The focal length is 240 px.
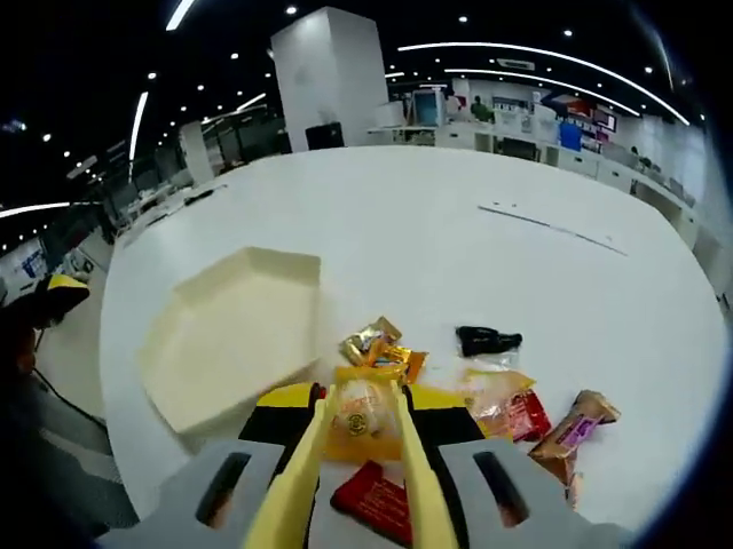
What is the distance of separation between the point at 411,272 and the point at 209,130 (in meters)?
6.061

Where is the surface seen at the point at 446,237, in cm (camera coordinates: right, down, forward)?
(10.7, -5.4, 29.2)

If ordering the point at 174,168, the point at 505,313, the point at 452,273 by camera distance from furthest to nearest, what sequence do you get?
1. the point at 174,168
2. the point at 452,273
3. the point at 505,313

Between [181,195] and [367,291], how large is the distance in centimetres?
135.4

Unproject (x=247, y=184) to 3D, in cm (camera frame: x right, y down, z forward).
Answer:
(-42.3, -35.4, 78.1)

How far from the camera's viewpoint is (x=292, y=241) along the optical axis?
33.9 cm

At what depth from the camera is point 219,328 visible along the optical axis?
0.694 ft

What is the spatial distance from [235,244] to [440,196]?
37.2 cm

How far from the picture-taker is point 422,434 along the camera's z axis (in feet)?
0.210

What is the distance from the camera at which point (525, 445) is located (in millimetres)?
96

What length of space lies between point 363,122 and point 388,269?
9.458ft

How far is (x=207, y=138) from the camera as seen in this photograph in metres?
3.962

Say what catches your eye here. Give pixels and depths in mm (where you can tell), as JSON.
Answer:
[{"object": "red bar", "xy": [372, 503]}, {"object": "yellow-wrapped snack", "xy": [360, 422], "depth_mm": 121}, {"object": "table", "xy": [458, 229], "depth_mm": 304}, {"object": "cream hexagonal container", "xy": [223, 337], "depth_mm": 201}]

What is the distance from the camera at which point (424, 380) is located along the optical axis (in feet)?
0.498

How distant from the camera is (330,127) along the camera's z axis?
2266 millimetres

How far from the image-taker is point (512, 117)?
146.0 centimetres

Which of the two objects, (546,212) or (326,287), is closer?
(326,287)

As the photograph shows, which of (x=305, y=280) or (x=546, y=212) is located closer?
(x=305, y=280)
